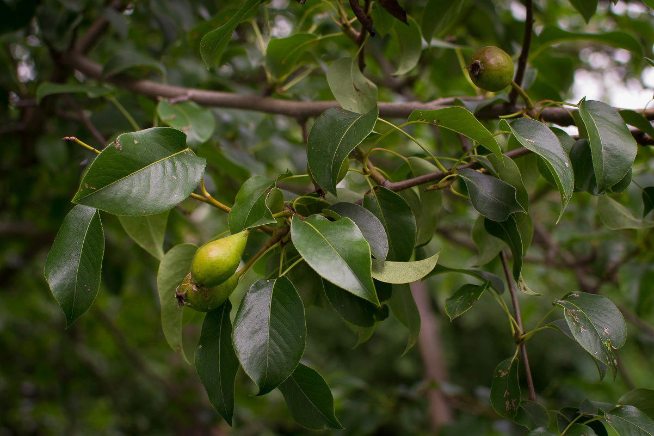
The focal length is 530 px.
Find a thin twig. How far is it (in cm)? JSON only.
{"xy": [519, 325], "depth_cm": 32.0}
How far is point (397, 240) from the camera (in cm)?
30.6
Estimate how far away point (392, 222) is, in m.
0.306
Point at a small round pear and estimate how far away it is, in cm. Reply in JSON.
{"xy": [217, 260], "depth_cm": 25.7}
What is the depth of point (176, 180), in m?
0.271
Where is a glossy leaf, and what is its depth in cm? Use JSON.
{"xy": [142, 173], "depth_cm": 26.8}
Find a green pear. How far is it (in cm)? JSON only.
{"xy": [204, 294], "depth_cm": 26.6}
